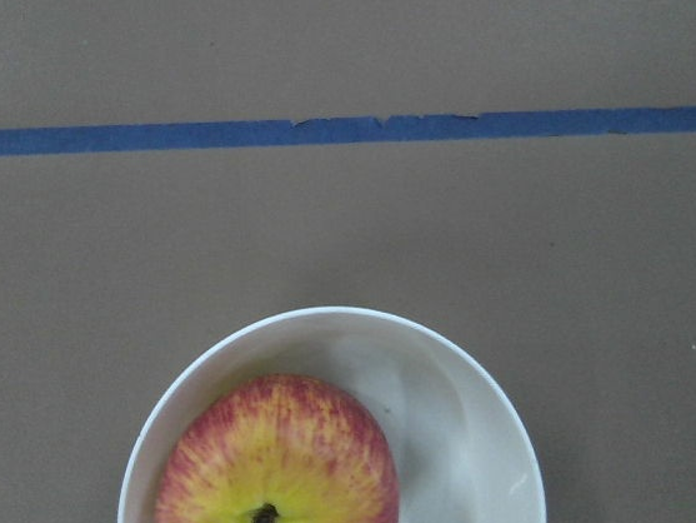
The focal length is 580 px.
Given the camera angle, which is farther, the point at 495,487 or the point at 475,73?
the point at 475,73

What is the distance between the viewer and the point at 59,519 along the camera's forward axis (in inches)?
7.93

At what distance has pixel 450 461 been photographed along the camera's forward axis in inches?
7.89

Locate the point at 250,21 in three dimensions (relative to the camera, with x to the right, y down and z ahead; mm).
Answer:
(-36, -88, 211)

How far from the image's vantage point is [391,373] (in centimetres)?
19.5

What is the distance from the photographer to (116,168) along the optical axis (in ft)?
0.678

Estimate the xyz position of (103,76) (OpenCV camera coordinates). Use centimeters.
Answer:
(-8.9, -6.7, 20.8)

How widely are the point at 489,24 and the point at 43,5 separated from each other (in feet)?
0.540

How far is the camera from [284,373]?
187 millimetres

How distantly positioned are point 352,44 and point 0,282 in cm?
15.4

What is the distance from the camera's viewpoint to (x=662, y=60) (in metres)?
0.219

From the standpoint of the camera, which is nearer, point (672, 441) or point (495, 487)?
point (495, 487)

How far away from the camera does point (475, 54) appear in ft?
0.707

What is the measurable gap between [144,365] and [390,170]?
11.3 centimetres

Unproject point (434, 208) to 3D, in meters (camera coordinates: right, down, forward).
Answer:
(0.031, -0.019, 0.213)

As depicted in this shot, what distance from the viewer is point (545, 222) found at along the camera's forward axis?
215 mm

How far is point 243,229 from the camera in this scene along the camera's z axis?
0.684 ft

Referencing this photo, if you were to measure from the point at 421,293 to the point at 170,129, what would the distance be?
0.357 feet

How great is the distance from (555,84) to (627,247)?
66mm

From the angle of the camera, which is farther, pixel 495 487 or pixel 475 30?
pixel 475 30

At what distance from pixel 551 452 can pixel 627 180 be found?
4.05 inches
